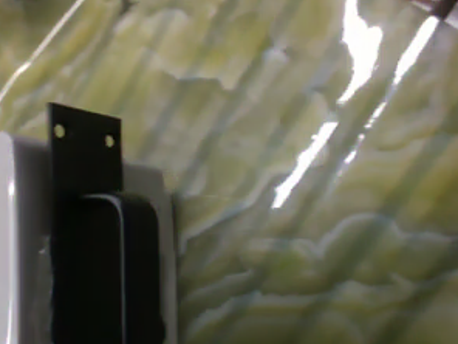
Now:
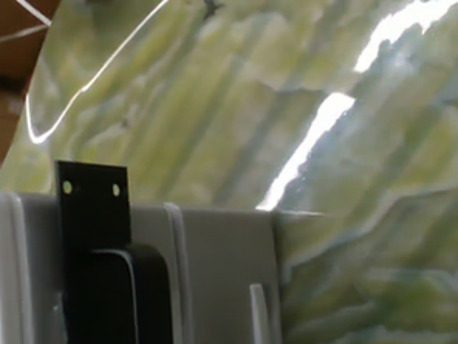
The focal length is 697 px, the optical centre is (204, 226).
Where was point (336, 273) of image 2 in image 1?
[223, 244]
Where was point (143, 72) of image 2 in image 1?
[68, 62]
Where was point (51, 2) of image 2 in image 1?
hidden
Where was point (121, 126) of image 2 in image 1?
hidden
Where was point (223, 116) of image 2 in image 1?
[134, 103]
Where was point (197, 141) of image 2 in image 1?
hidden
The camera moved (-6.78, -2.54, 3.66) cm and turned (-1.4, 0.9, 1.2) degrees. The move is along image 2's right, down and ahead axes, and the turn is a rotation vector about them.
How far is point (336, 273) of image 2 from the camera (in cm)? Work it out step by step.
Match in image 1: (223, 244)
Lens distortion: small
Without the rotation = (223, 244) rotated by (1.4, -0.9, -1.2) degrees = (212, 227)
Disparity in x = 212 - 336 = -124 px
Pixels from centre = 212 - 204 = 8 px
Depth = (focal length * move right - pixels from centre * move ahead) / disparity = (697 * (-6.78) - 8 * 3.66) / (-124) = (-4725.66 - 29.28) / (-124) = -4754.94 / (-124) = 38.3 cm
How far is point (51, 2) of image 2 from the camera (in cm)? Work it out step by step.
Match in image 1: hidden, so can't triangulate
Depth by eye: about 166.7 cm
